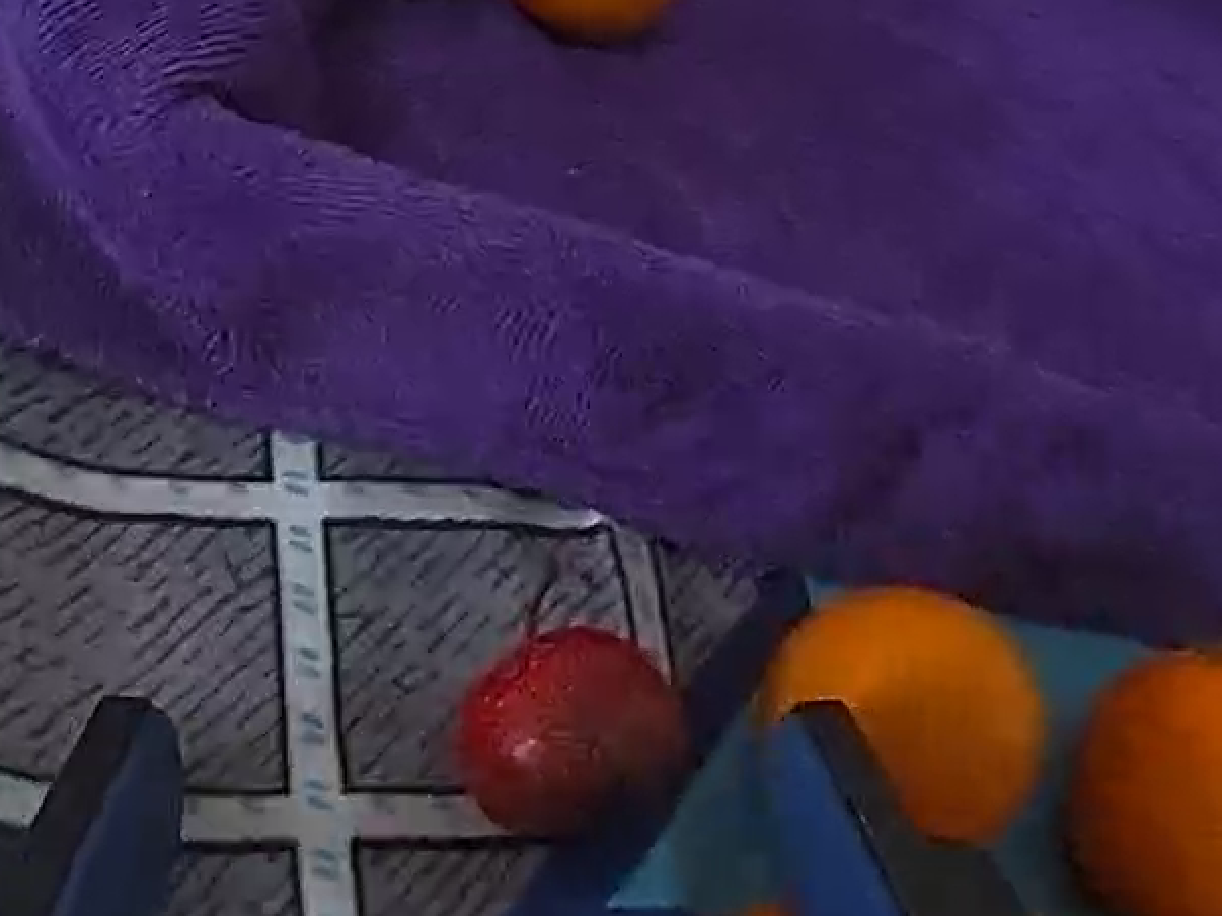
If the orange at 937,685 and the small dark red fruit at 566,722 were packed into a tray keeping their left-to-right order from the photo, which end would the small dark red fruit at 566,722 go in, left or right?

left

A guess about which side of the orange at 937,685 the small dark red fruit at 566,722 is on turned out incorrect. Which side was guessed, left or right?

right

